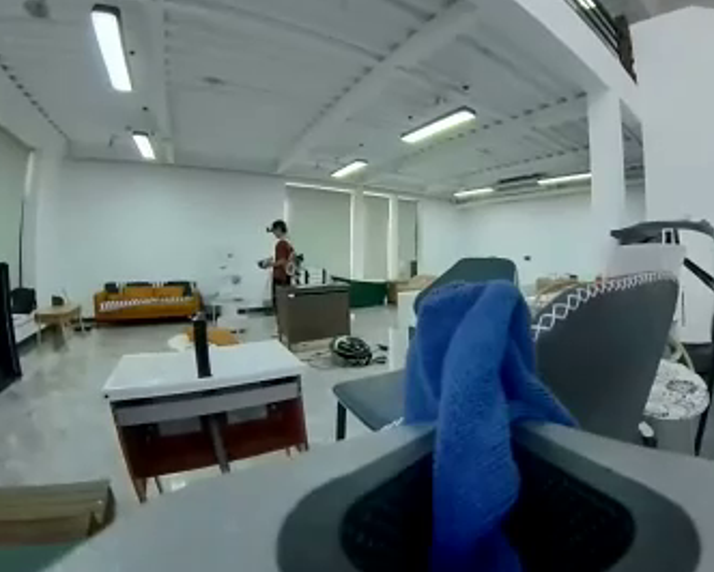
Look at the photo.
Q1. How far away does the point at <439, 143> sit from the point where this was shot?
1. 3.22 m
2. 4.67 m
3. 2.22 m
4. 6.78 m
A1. 2

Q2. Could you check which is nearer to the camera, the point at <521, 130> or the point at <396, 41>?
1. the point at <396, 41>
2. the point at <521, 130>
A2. 1

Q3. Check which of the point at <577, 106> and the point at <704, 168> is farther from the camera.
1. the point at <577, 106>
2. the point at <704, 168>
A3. 1

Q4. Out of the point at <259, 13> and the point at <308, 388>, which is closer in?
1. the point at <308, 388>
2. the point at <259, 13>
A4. 2

